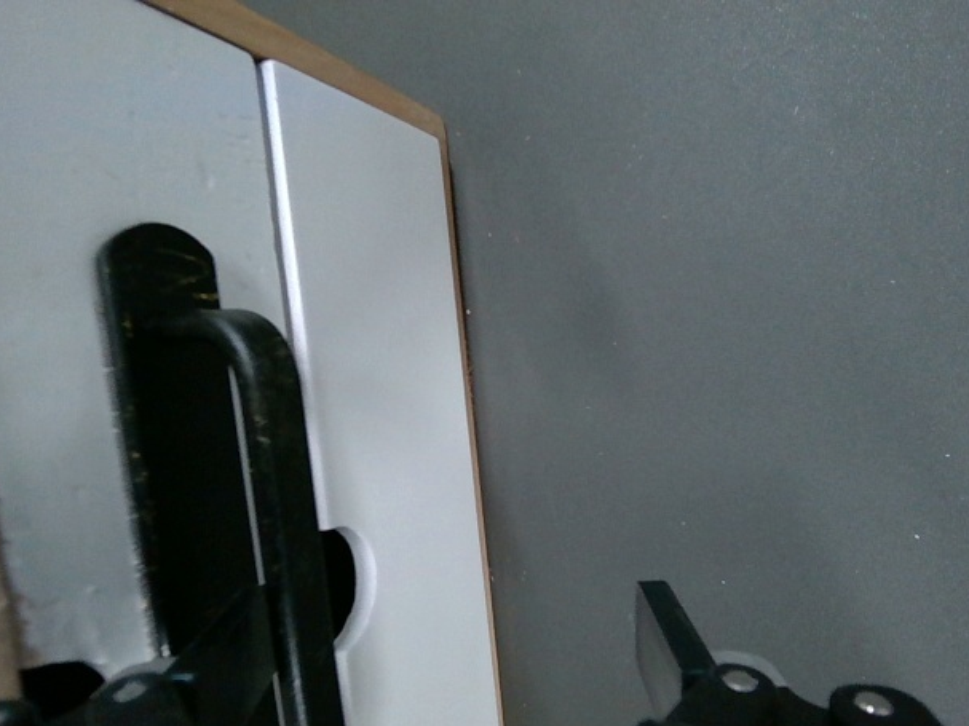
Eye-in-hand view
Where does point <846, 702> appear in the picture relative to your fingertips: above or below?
below
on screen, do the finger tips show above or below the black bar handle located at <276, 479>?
below
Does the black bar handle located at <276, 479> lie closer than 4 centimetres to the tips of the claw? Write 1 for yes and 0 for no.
0
